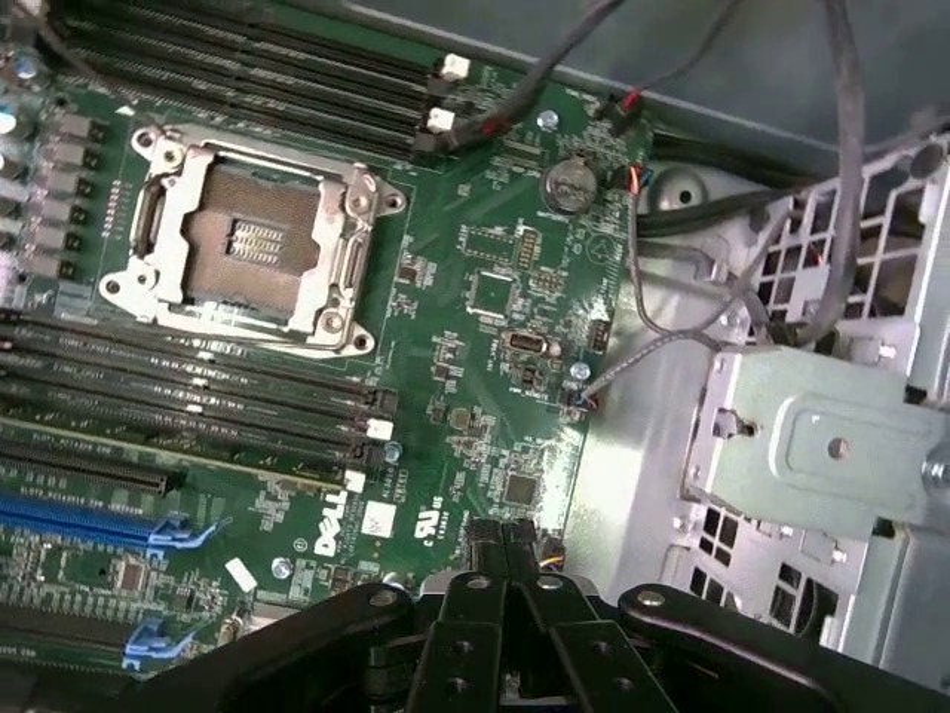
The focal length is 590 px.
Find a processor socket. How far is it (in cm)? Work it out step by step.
Position in the image: (256, 229)
Endpoints: (136, 216), (364, 268)
Size in pixels = √((364 - 136)² + (268 - 216)²) = 234 px
True size ≈ 8.5 cm
Distance from the camera = focal length × true size / size in pixels = 590 × 8.5 / 234 = 21.4 cm
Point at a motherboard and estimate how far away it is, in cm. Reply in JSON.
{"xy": [305, 340], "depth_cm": 22.3}
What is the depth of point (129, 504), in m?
0.220
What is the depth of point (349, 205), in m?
0.219
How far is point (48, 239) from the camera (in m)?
0.208
